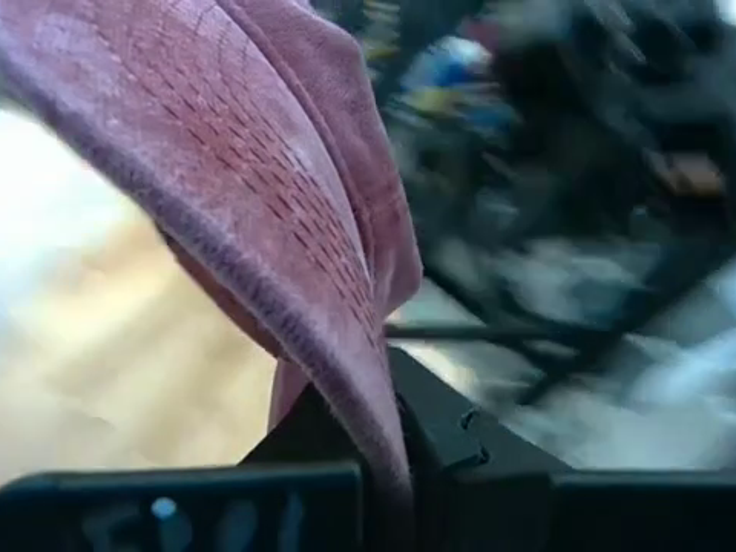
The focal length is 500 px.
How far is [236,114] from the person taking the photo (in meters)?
0.077

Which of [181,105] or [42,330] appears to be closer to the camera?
[181,105]

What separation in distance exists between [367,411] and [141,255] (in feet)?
2.078

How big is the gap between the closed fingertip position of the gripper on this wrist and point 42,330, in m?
0.467

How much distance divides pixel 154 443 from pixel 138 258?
26.6cm

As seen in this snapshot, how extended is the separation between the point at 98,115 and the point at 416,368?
0.066m

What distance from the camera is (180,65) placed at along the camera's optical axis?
7.2cm

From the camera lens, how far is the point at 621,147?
36.6 cm

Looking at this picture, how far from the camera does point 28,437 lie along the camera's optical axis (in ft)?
1.240

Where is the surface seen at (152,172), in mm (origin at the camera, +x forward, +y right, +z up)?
(61, -27, 13)

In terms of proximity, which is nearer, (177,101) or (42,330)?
(177,101)

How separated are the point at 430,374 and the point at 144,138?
6.1 centimetres

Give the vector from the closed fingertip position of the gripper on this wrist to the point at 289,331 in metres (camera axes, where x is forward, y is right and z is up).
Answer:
(-0.042, -0.013, 0.012)

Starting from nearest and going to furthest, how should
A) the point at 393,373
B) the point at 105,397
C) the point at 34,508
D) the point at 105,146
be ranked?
the point at 34,508 → the point at 105,146 → the point at 393,373 → the point at 105,397

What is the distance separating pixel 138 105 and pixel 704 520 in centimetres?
7.4

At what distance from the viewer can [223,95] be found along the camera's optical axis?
76mm

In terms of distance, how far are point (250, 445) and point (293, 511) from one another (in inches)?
21.20

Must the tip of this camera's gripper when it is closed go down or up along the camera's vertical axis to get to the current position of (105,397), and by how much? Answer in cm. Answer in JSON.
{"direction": "down", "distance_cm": 9.5}

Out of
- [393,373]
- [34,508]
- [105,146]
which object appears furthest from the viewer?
[393,373]

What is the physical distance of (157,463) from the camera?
44.1 centimetres

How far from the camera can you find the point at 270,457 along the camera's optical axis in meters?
0.060

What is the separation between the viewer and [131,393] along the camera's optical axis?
472mm

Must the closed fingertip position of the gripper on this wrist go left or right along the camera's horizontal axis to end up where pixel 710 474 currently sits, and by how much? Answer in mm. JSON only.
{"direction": "right", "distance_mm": 24}

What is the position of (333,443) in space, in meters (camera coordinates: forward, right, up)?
(0.064, -0.005, -0.022)

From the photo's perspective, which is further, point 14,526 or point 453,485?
point 453,485

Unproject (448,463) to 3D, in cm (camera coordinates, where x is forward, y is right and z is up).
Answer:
(6.2, 1.0, -2.3)

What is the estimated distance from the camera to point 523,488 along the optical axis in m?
0.045
